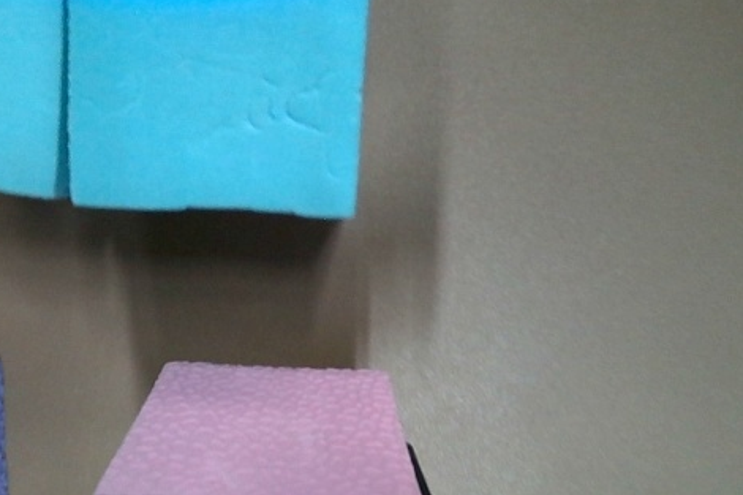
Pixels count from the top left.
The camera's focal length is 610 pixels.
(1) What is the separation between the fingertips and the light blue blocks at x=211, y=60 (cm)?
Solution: 10.6 centimetres
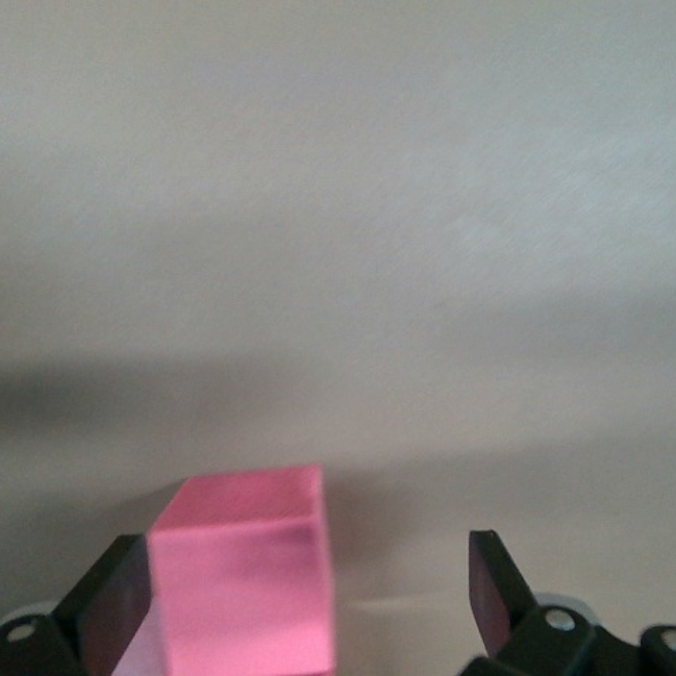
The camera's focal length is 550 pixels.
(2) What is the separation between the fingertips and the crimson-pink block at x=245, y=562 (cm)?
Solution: 3.5 centimetres
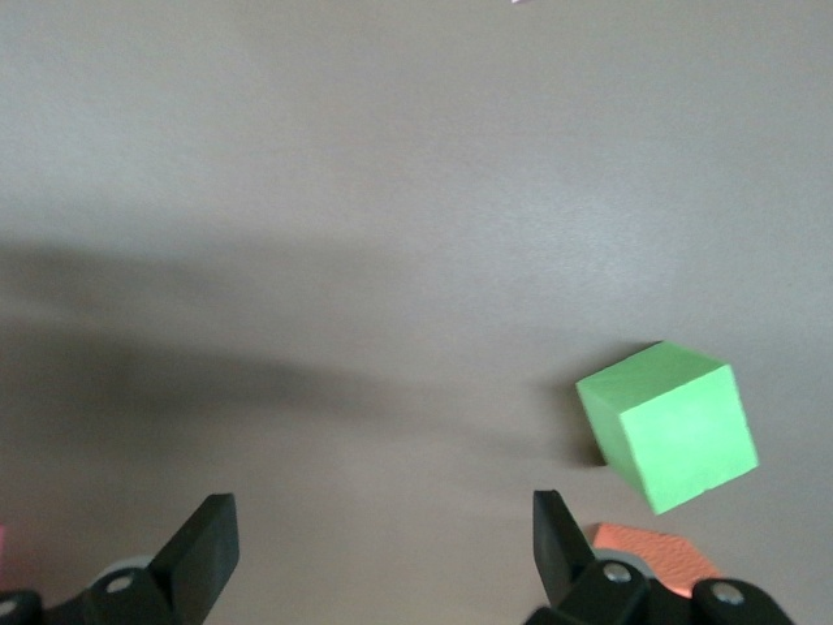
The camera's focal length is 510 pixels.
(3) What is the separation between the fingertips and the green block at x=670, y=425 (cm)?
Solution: 16.0 centimetres
